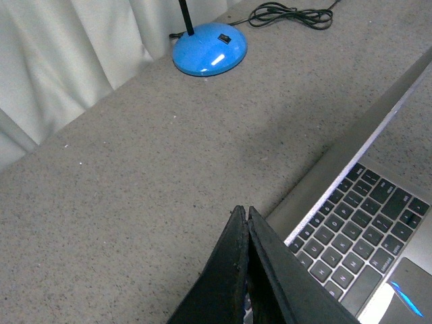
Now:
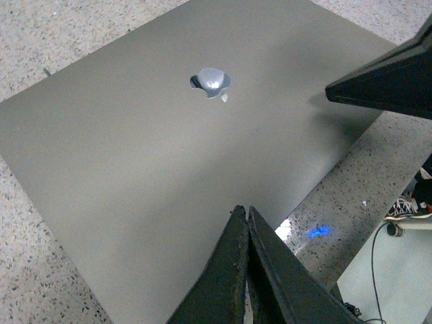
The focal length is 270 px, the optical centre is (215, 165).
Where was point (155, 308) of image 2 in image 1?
out of view
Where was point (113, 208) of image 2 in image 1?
out of view
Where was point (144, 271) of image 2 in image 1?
out of view
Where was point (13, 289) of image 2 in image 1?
out of view
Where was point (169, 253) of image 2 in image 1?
out of view
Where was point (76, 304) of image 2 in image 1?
out of view
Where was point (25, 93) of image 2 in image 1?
hidden
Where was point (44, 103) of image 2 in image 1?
hidden
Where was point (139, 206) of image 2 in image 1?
out of view
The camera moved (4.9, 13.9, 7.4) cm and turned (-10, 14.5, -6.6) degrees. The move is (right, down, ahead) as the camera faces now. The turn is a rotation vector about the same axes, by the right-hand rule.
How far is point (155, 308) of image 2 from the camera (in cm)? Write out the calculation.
Match in image 1: out of view, so can't triangulate
Estimated depth ~ 15.4 cm
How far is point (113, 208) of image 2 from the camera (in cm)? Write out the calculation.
Match in image 1: out of view, so can't triangulate
Estimated depth ~ 17.0 cm
